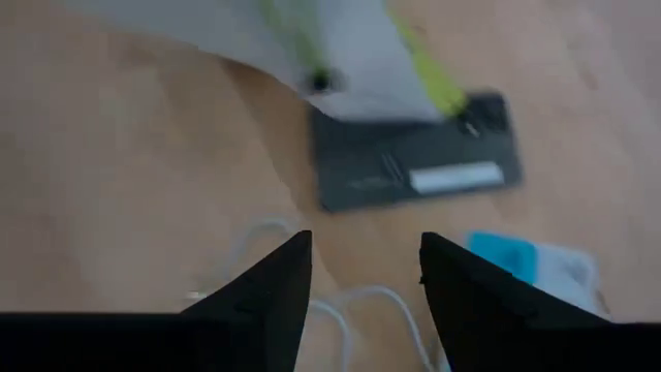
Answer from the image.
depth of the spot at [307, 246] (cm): 9
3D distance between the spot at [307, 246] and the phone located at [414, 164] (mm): 156
